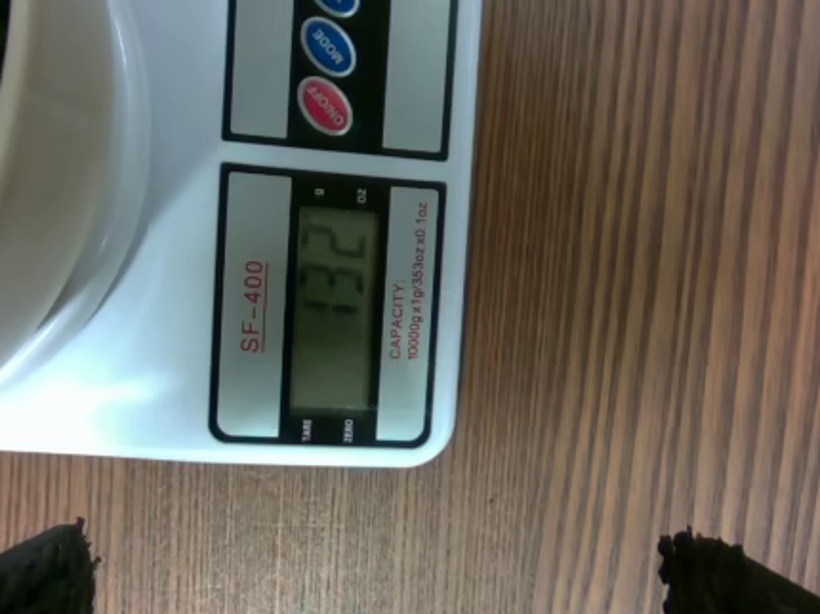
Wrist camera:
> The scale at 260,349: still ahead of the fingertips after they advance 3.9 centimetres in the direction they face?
yes
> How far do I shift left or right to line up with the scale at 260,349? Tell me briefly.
I'd say 3.3 centimetres left.
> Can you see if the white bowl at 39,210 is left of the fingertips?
yes
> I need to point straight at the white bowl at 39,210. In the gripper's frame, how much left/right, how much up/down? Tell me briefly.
You'd move 4.7 centimetres left and 5.2 centimetres up.
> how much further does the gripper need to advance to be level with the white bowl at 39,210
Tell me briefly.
1.1 centimetres ahead.
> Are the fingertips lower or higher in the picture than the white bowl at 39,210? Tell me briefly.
In the picture, the fingertips appear lower than the white bowl at 39,210.
